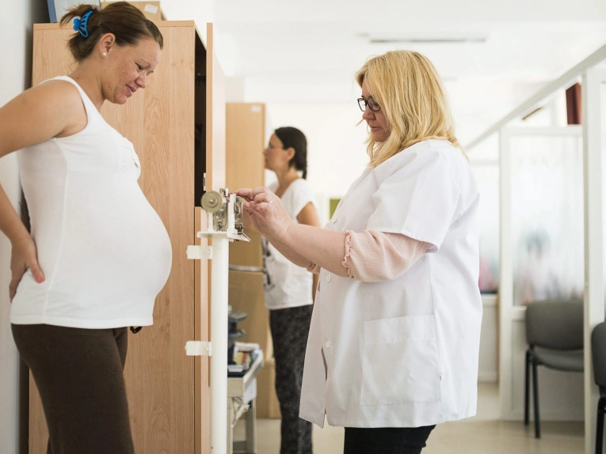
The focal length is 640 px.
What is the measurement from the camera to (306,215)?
10.0 feet

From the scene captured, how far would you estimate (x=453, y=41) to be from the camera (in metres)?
6.85

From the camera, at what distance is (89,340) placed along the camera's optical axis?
132 cm

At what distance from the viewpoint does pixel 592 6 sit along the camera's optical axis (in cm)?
593

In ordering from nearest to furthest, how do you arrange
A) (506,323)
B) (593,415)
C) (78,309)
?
(78,309), (593,415), (506,323)

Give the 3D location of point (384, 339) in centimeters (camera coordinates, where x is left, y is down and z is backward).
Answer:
(-17, 24, -135)

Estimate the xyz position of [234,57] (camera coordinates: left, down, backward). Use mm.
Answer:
(799, -1967, -7378)

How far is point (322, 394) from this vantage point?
58.3 inches

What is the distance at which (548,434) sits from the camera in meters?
4.09

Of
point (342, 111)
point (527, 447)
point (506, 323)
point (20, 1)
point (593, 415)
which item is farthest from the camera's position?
point (342, 111)

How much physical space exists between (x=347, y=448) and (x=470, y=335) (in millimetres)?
367

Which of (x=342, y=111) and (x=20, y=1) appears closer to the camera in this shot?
(x=20, y=1)

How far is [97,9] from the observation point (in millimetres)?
1609

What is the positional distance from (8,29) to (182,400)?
4.45 ft

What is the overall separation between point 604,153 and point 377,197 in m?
2.20

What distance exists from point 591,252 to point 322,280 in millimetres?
2043

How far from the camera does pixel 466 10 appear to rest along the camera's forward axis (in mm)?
5966

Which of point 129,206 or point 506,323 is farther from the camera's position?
point 506,323

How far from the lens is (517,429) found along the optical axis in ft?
13.9

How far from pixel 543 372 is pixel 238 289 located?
2.15m

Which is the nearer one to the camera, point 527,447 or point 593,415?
point 593,415

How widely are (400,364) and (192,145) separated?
124 centimetres

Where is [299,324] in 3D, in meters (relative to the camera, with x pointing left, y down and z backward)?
(0.02, 0.48, -3.11)
